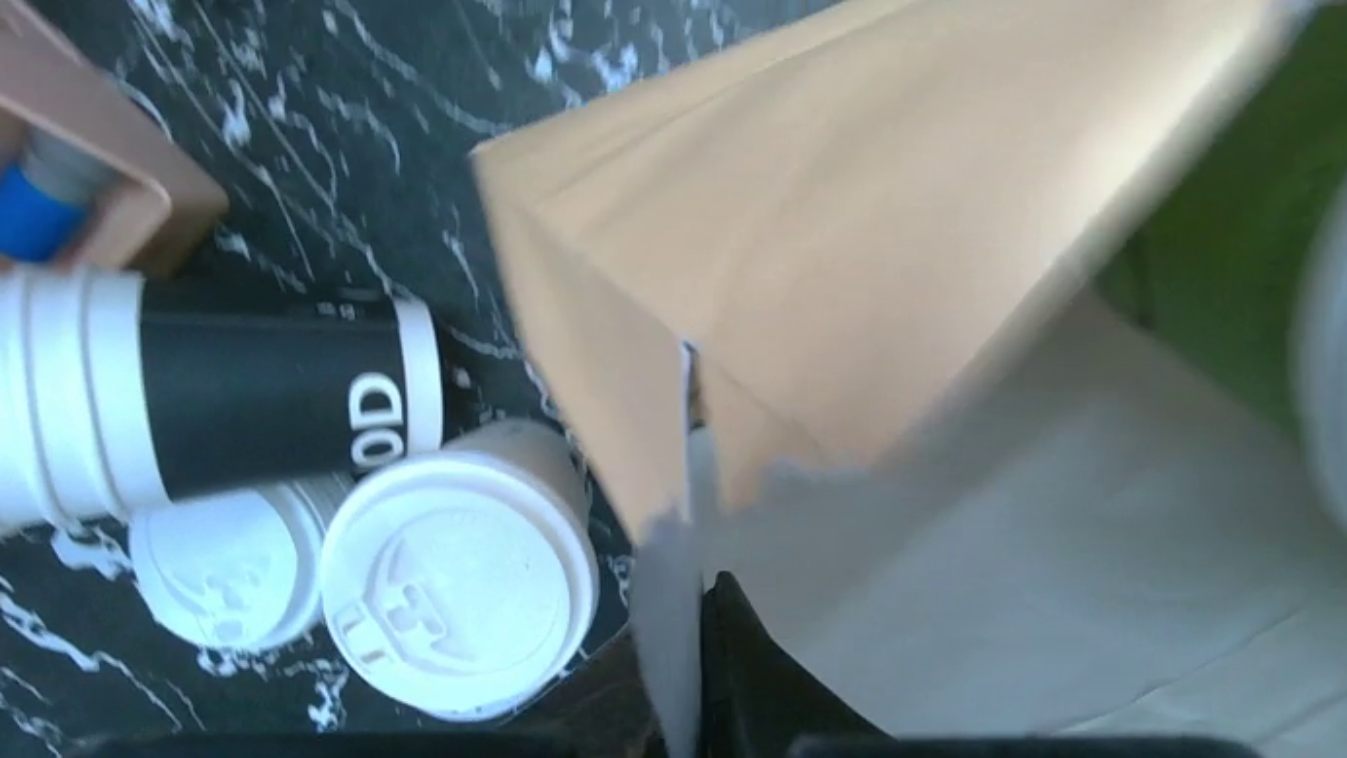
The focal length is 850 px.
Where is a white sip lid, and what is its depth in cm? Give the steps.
Position in the image: (457, 554)
Opposite edges: (334, 636), (586, 532)
Apparent span = √((586 - 334)² + (636 - 532)²) = 273 px
Physical span ≈ 8.8 cm
Distance from the camera = focal length · physical span / apparent span = 850 · 8.8 / 273 = 27.4 cm
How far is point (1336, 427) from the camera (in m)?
0.105
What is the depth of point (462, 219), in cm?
34.7
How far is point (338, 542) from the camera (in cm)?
26.4
